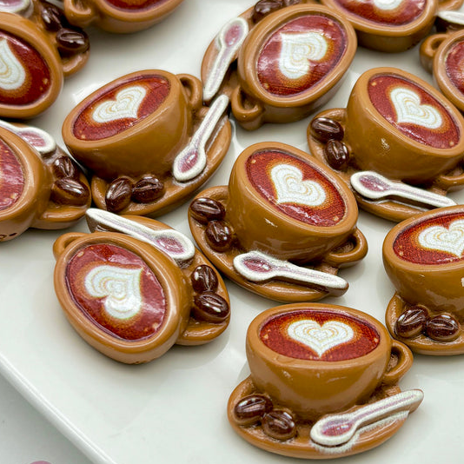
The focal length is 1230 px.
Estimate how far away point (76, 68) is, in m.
0.18
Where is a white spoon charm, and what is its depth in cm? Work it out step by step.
Location: (285, 272)
Endpoints: (233, 261), (348, 286)
Apparent span = sqrt((348 - 233)^2 + (286 - 261)^2) = 118 px
Physical span: about 1.6 cm
Depth = focal length * physical span / apparent span = 1230 * 1.6 / 118 = 16.7 cm
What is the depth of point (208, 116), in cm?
17.4
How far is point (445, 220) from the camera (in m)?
0.17
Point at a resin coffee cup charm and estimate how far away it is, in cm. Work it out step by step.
Location: (321, 383)
Endpoints: (234, 390), (419, 390)
Apparent span = 419 - 234 = 185 px
Physical span: about 2.3 cm
Depth = focal length * physical span / apparent span = 1230 * 2.3 / 185 = 15.3 cm
